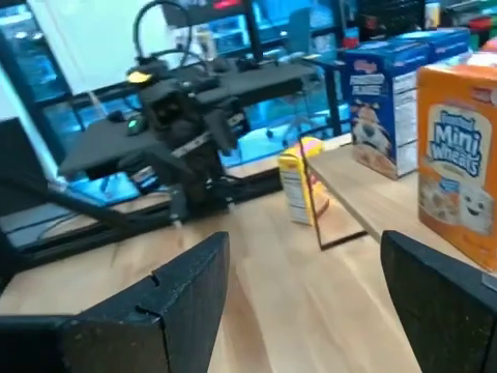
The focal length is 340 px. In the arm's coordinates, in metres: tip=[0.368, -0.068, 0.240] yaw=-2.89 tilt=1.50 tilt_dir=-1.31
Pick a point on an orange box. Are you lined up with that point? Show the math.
Orange box: at (493, 98)
Spot straight below the gripper: below the picture
Error right in the picture ≈ 0.105 m
Error up in the picture ≈ 0.084 m
Picture right, in the arm's axes = (cos(yaw), sin(yaw)) = (cos(-2.89), sin(-2.89)) = (-0.969, -0.249)
Picture up, in the arm's axes = (-sin(yaw), cos(yaw)) = (0.249, -0.969)
Move = error right * picture right + error up * picture up = 0.105 * (-0.969, -0.249) + 0.084 * (0.249, -0.969) = (-0.081, -0.108) m
Goal = tip + move = (0.368, -0.068) + (-0.081, -0.108) = (0.287, -0.176) m
Distance to move = sqrt((-0.081)^2 + (-0.108)^2) = 0.135 m
Lined up (within 0.02 m)? 0.135 >= 0.02, so no
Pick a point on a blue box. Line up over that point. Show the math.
Blue box: at (382, 63)
Spot straight below the gripper: below the picture
Error right in the picture ≈ 0.087 m
Error up in the picture ≈ 0.220 m
Picture right, in the arm's axes = (cos(yaw), sin(yaw)) = (cos(-2.89), sin(-2.89)) = (-0.969, -0.249)
Picture up, in the arm's axes = (-sin(yaw), cos(yaw)) = (0.249, -0.969)
Move = error right * picture right + error up * picture up = 0.087 * (-0.969, -0.249) + 0.220 * (0.249, -0.969) = (-0.030, -0.235) m
Goal = tip + move = (0.368, -0.068) + (-0.030, -0.235) = (0.338, -0.303) m
Distance to move = sqrt((-0.030)^2 + (-0.235)^2) = 0.237 m
Lined up before the move (within 0.02 m)? 0.237 >= 0.02, so no
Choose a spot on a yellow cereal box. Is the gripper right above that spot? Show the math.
Yellow cereal box: at (295, 181)
Spot straight below the gripper: below the picture
Error right in the picture ≈ -0.014 m
Error up in the picture ≈ 0.393 m
Picture right, in the arm's axes = (cos(yaw), sin(yaw)) = (cos(-2.89), sin(-2.89)) = (-0.969, -0.249)
Picture up, in the arm's axes = (-sin(yaw), cos(yaw)) = (0.249, -0.969)
Move = error right * picture right + error up * picture up = -0.014 * (-0.969, -0.249) + 0.393 * (0.249, -0.969) = (0.111, -0.377) m
Goal = tip + move = (0.368, -0.068) + (0.111, -0.377) = (0.479, -0.445) m
Distance to move = sqrt(0.111^2 + (-0.377)^2) = 0.393 m
Lined up (within 0.02 m)? 0.393 >= 0.02, so no
